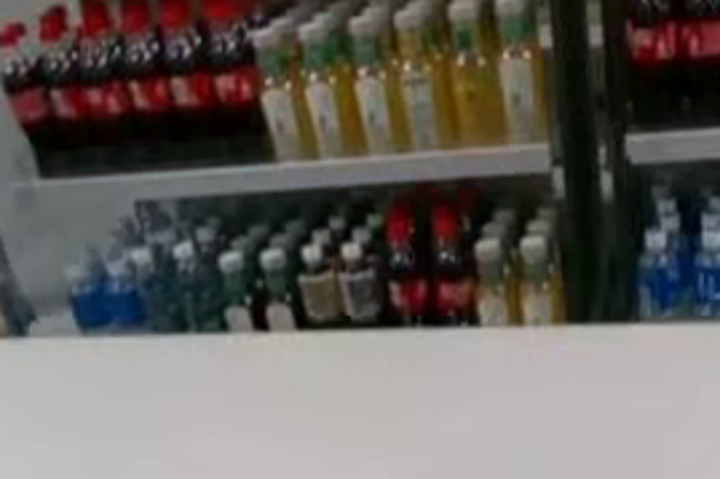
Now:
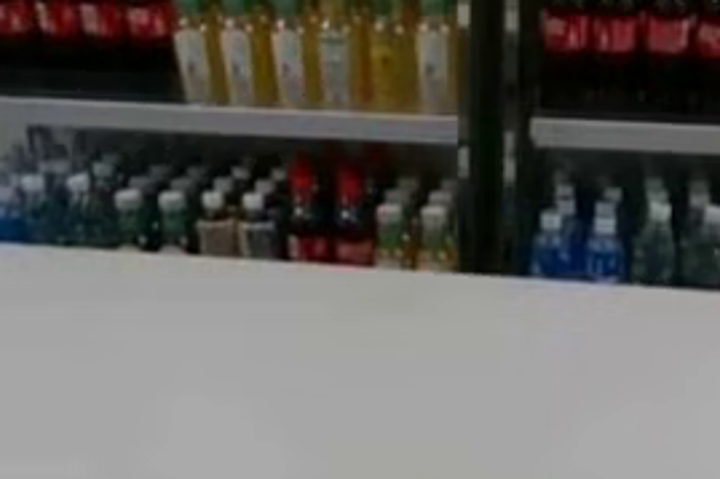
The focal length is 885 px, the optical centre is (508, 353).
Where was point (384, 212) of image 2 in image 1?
[482, 249]
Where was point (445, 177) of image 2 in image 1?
[541, 206]
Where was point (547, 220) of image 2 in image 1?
[651, 240]
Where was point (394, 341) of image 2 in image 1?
[503, 412]
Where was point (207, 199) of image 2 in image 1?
[307, 253]
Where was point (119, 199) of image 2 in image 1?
[222, 262]
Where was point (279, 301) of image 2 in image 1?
[379, 376]
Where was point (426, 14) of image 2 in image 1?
[507, 42]
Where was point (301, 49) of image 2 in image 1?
[384, 94]
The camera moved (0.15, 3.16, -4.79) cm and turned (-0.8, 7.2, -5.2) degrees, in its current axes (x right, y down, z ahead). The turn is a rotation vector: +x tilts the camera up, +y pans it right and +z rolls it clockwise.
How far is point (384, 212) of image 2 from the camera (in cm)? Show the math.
In image 1: (482, 249)
Lens distortion: small
Corrected for the turn = (482, 249) rotated by (0.8, -7.2, 5.2) degrees = (380, 228)
Shift in y = 228 - 212 = 16 px
Pixels from centre = 228 - 353 = -125 px
Depth = (focal length × move down - pixels from centre × move ahead) / shift = (885 × 3.16 - (-125) × (-4.79)) / 16 = (2796.6 - 598.75) / 16 = 2197.85 / 16 = 137.4 cm
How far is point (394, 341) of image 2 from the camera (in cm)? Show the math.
In image 1: (503, 412)
Lens distortion: small
Corrected for the turn = (503, 412) rotated by (0.8, -7.2, 5.2) degrees = (386, 394)
Shift in y = 394 - 341 = 53 px
Pixels from centre = 394 - 353 = 41 px
Depth = (focal length × move down - pixels from centre × move ahead) / shift = (885 × 3.16 - 41 × (-4.79)) / 53 = (2796.6 - (-196.39)) / 53 = 2992.99 / 53 = 56.5 cm
